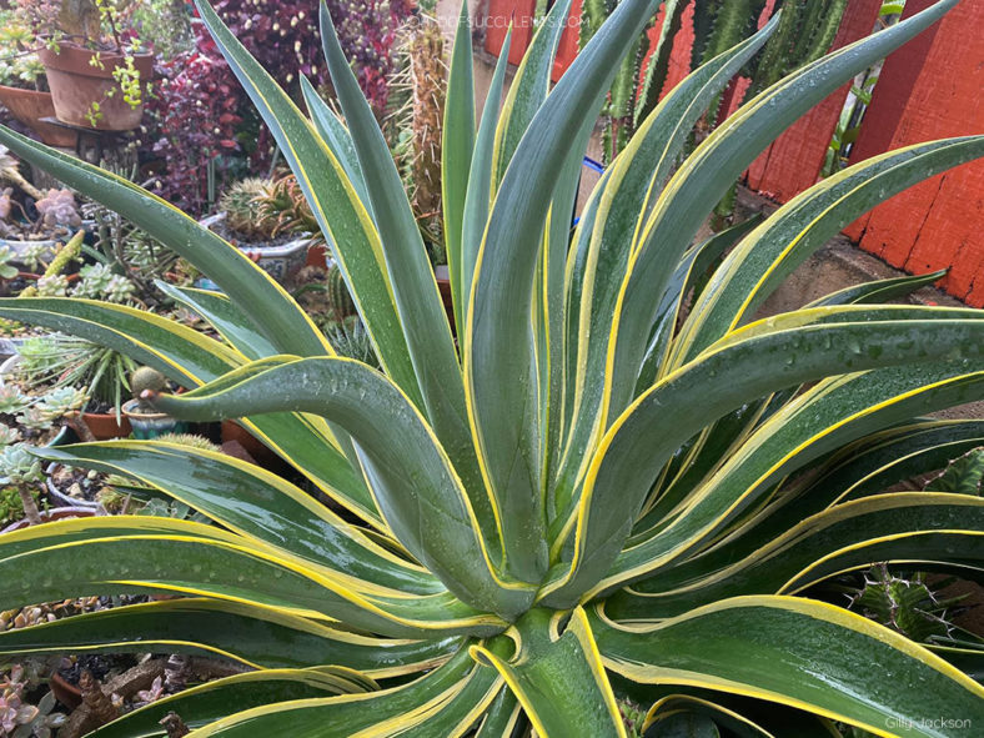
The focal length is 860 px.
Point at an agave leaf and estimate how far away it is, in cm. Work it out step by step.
Pixel: (252, 508)
Opposite edges: (39, 452), (440, 587)
Apparent span = √((440 - 39)² + (587 - 452)²) = 423 px
Actual span ≈ 44.2 cm
Distance from the camera = focal length × actual span / apparent span = 860 × 44.2 / 423 = 89.9 cm
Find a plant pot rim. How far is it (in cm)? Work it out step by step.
Pixel: (81, 59)
Opposite edges: (38, 56), (152, 64)
Apparent span = √((152 - 38)² + (64 - 56)²) = 114 px
Actual span ≈ 26.5 cm
Distance from the camera = focal length × actual span / apparent span = 860 × 26.5 / 114 = 199.9 cm
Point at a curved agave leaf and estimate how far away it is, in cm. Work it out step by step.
Pixel: (617, 246)
Opposite edges: (557, 505), (771, 25)
Apparent span = √((771 - 557)² + (505 - 25)²) = 526 px
Actual span ≈ 56.1 cm
Distance from the camera = focal length × actual span / apparent span = 860 × 56.1 / 526 = 91.7 cm
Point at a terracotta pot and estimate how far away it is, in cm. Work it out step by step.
Pixel: (91, 86)
Opposite edges: (38, 54), (142, 110)
Apparent span = √((142 - 38)² + (110 - 54)²) = 118 px
Actual span ≈ 27.8 cm
Distance from the camera = focal length × actual span / apparent span = 860 × 27.8 / 118 = 202.6 cm
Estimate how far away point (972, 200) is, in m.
1.09
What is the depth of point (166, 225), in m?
0.74
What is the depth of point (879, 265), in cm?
120.4
